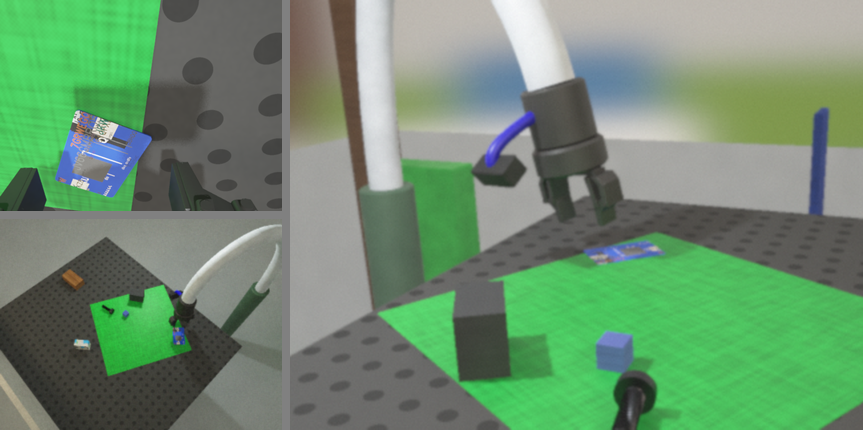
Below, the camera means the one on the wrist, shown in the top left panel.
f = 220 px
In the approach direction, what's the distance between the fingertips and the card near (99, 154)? Close to 5.1 cm.
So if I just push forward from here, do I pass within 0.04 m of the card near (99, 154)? yes
